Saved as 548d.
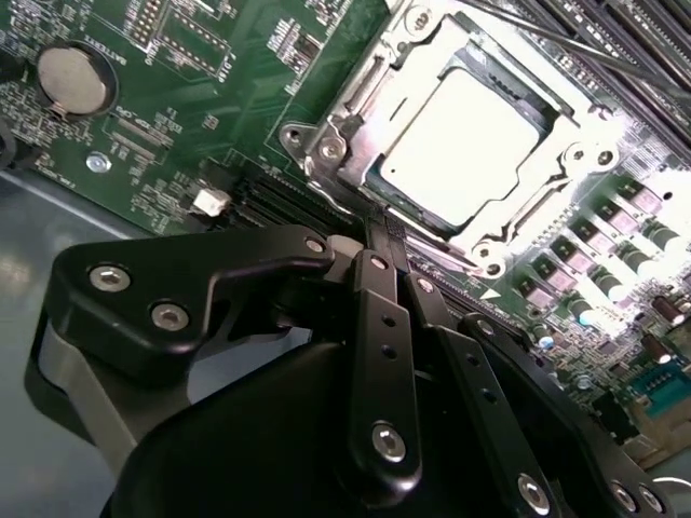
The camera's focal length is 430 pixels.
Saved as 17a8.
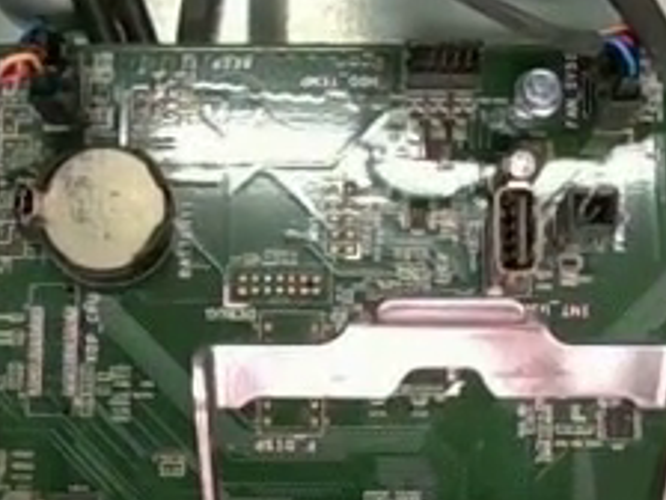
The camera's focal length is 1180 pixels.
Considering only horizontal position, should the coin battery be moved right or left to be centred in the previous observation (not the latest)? right
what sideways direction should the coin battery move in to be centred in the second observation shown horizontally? right
